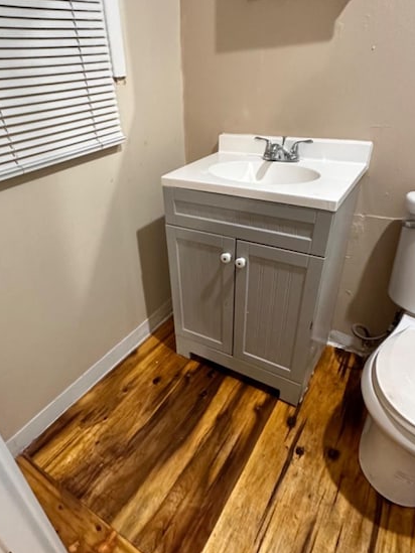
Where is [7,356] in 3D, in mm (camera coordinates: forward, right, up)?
(1109, -669, -265)

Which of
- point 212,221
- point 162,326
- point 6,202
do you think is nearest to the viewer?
point 6,202

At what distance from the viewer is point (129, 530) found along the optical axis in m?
1.02

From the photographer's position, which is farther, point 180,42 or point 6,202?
point 180,42

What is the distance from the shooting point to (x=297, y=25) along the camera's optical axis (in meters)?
1.24

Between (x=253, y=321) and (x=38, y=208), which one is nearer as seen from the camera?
(x=38, y=208)

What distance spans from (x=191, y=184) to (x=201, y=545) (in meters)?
1.11

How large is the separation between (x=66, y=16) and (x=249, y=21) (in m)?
0.66

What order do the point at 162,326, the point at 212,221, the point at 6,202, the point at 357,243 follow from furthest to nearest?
1. the point at 162,326
2. the point at 357,243
3. the point at 212,221
4. the point at 6,202

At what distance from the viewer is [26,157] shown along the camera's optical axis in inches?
39.2

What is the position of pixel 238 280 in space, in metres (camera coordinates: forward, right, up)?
(1.27, 0.10, -0.02)

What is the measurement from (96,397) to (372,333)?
48.5 inches

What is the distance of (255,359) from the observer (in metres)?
1.40

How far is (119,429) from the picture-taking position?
131cm

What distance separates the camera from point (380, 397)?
98 centimetres

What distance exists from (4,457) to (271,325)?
924 millimetres

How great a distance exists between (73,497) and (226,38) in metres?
1.74

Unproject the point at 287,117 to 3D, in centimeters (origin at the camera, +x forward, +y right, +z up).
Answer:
(139, 30, 62)

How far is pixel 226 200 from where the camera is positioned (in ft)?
3.77

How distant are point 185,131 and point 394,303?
3.88ft

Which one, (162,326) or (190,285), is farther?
(162,326)

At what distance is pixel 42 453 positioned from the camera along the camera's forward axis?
1.23 meters

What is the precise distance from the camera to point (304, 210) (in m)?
1.04
